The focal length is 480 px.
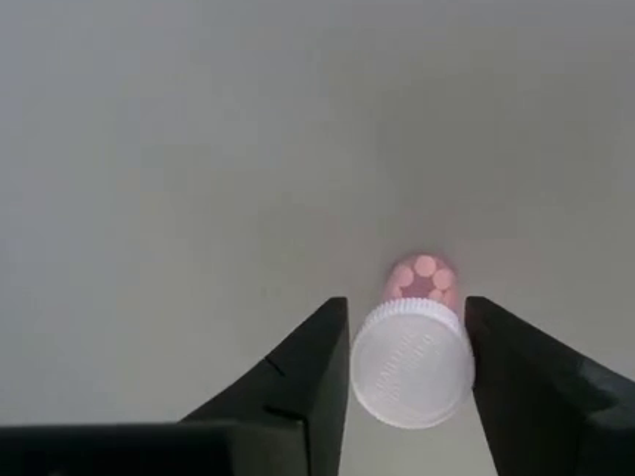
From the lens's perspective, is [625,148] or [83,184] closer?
[625,148]

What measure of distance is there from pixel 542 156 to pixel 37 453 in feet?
0.456

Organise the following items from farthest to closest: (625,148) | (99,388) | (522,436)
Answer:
(99,388) > (625,148) > (522,436)

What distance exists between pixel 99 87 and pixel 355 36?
89 mm

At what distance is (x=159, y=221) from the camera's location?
0.174 metres

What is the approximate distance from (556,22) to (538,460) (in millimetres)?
119

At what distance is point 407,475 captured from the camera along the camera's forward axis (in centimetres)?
16.2

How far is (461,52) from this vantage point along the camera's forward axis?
140 mm

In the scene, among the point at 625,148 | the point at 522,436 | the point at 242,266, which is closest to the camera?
the point at 522,436

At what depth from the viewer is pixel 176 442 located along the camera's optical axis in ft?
0.118

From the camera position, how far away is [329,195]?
156 mm

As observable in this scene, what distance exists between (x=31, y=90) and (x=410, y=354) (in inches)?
6.36

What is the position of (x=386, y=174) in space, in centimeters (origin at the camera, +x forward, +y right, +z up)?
(15.1, 2.2, 2.0)

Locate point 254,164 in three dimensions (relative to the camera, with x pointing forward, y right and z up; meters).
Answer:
(0.162, -0.020, 0.024)

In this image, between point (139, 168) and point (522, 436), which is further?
point (139, 168)

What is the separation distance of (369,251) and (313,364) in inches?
3.34

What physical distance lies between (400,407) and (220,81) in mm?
117

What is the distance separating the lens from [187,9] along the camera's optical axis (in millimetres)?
159

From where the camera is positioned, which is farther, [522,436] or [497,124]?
[497,124]

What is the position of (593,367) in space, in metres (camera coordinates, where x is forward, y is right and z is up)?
(0.069, 0.042, -0.020)

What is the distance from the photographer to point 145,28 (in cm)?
16.4

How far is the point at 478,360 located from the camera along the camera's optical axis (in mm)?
95

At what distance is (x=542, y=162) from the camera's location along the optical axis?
13.7 cm
